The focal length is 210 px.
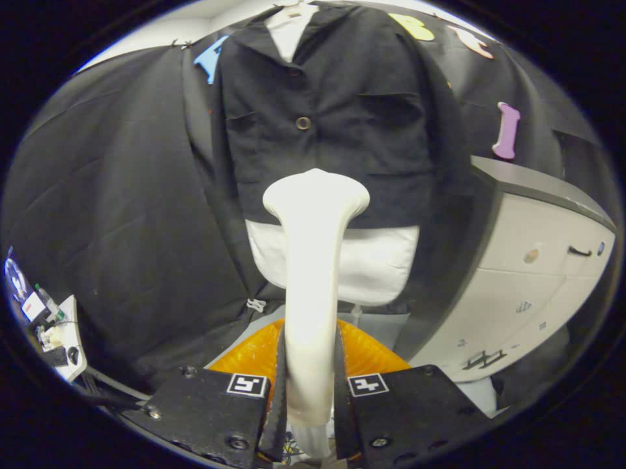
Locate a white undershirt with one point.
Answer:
(379, 260)

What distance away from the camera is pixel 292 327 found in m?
0.107

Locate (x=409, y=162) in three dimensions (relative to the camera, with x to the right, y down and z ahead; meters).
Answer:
(0.112, -0.096, 0.211)

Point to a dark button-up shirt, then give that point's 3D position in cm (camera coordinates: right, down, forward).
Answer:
(327, 124), at (1.7, -15.3, 22.0)

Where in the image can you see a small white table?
[68, 339]

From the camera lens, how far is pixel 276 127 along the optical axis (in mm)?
242

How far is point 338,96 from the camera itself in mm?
194

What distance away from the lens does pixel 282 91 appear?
213 mm

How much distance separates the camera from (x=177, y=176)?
1.698 feet

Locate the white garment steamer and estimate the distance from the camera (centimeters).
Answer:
[312, 273], 12.5 centimeters

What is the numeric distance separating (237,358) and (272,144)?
27.6 cm

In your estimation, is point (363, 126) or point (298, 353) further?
point (363, 126)

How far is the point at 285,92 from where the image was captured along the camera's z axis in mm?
212

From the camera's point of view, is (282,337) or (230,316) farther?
(230,316)

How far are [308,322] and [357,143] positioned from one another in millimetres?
219

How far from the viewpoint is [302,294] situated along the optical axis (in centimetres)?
11.8

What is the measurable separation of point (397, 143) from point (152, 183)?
61.8 centimetres

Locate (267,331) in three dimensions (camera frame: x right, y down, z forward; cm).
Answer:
(-2.8, 6.9, 11.5)

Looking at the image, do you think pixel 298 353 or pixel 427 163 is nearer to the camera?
pixel 298 353

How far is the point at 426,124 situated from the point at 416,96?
1.70 inches

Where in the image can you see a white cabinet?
(535, 286)

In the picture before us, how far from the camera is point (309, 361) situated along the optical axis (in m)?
0.090
